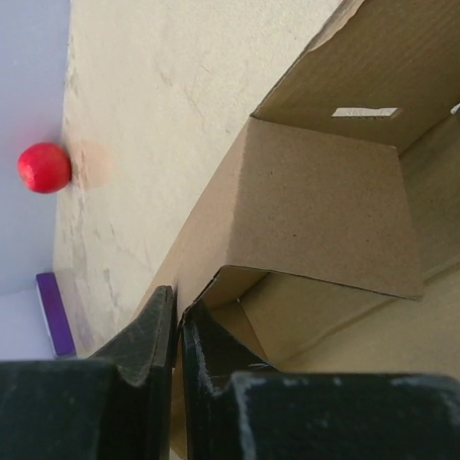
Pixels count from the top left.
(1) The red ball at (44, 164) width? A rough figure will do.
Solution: 7 cm
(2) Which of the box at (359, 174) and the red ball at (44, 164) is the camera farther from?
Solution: the red ball
